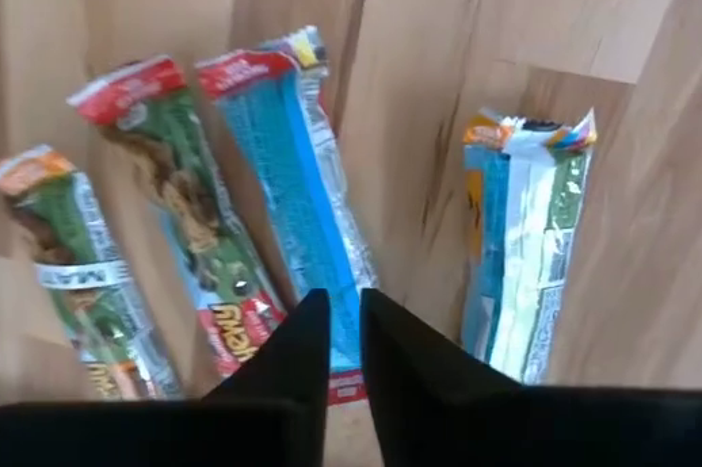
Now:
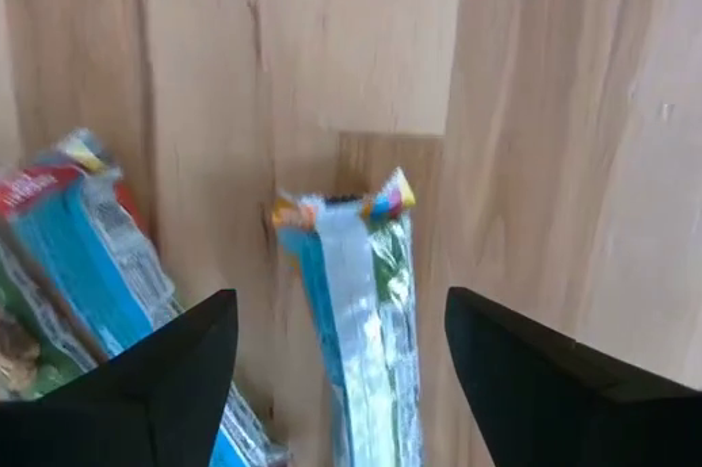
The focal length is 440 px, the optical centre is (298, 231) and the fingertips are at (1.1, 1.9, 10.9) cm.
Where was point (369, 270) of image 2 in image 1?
[547, 196]
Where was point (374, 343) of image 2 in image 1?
[533, 263]
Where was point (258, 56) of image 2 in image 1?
out of view
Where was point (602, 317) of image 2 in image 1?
out of view
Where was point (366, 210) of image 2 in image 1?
[553, 141]
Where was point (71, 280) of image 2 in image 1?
[270, 162]
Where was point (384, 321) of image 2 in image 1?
[546, 244]
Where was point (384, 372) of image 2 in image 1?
[534, 294]
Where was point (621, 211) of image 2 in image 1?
out of view
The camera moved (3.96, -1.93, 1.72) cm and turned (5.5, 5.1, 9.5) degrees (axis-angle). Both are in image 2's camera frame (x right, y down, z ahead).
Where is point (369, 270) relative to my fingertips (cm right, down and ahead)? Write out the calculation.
Same point in image 1: (547, 196)
Lens distortion: small
Corrected for the turn = (547, 196) rotated by (-5.5, -5.1, -9.5) degrees = (491, 203)
Parallax in x = 491 - 369 = 122 px
Pixels from centre = 491 - 298 = 193 px
Depth = (focal length · move right - pixels from centre · move ahead) / parallax = (440 · 3.96 - 193 · 1.72) / 122 = (1742.4 - 331.96) / 122 = 1410.44 / 122 = 11.6 cm
Right of the camera = (x - centre x) · depth / focal length = (369 - 298) · 11.6 / 440 = 1.9 cm
Down from the camera = (y - centre y) · depth / focal length = (270 - 231) · 11.6 / 440 = 1.0 cm
Offset = (right, down, depth) - fingertips = (1.9, 1.0, 11.6) - (1.1, 1.9, 10.9) = (0.8, -0.9, 0.7) cm
Between the fingers? maybe
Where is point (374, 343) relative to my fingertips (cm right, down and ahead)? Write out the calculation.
Same point in image 1: (533, 263)
Lens distortion: small
Corrected for the turn = (533, 263) rotated by (-5.5, -5.1, -9.5) degrees = (492, 269)
Parallax in x = 492 - 374 = 118 px
Pixels from centre = 492 - 298 = 194 px
Depth = (focal length · move right - pixels from centre · move ahead) / parallax = (440 · 3.96 - 194 · 1.72) / 118 = (1742.4 - 333.68) / 118 = 1408.72 / 118 = 11.9 cm
Right of the camera = (x - centre x) · depth / focal length = (374 - 298) · 11.9 / 440 = 2.1 cm
Down from the camera = (y - centre y) · depth / focal length = (343 - 231) · 11.9 / 440 = 3.0 cm
Offset = (right, down, depth) - fingertips = (2.1, 3.0, 11.9) - (1.1, 1.9, 10.9) = (1.0, 1.1, 1.0) cm
Between the fingers? maybe
